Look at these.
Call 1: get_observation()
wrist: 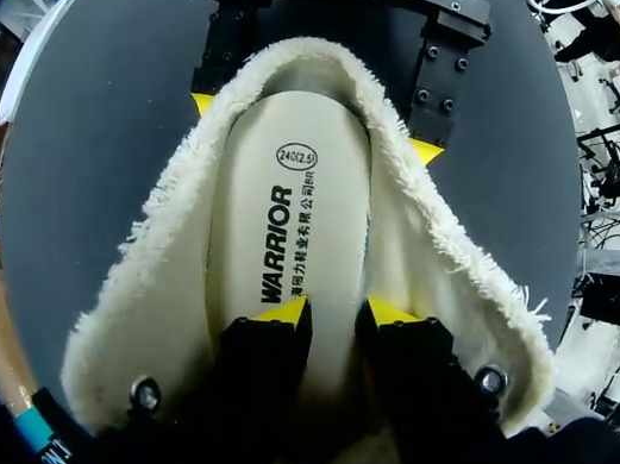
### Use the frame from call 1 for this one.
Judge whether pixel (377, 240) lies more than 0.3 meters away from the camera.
No

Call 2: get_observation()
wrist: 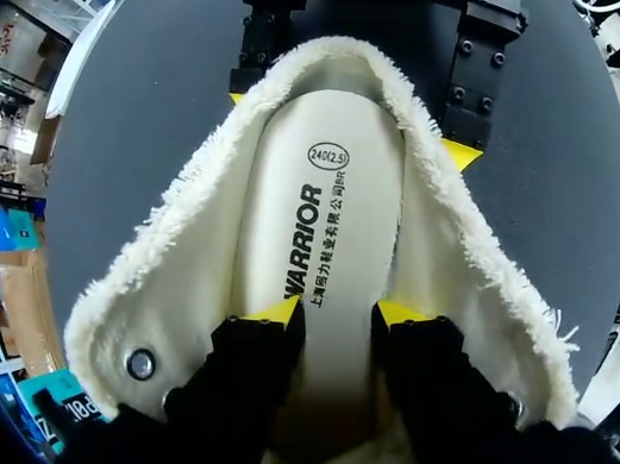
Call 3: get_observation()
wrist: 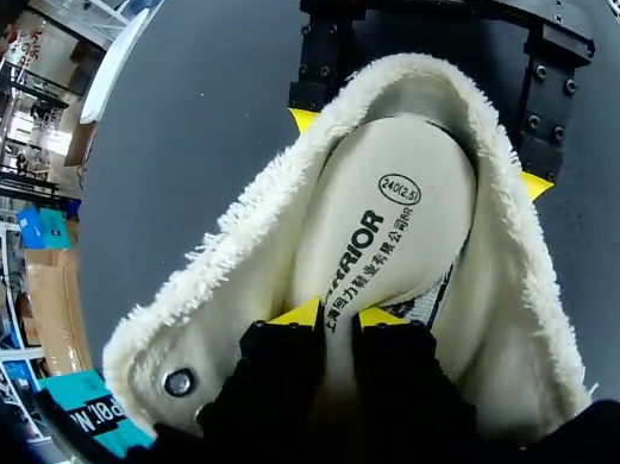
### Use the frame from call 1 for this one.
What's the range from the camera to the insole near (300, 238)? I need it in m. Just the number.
0.108

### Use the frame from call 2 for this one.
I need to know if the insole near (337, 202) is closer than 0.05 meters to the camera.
No

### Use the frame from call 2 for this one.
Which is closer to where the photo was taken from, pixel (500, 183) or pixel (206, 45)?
pixel (500, 183)

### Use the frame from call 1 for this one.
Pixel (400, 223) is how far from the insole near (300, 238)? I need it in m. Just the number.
0.042

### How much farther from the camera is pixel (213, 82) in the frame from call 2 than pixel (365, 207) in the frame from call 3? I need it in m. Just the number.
0.044

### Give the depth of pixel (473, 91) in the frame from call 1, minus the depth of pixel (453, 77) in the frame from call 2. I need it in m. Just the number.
0.054

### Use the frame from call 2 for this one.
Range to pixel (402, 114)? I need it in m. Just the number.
0.073

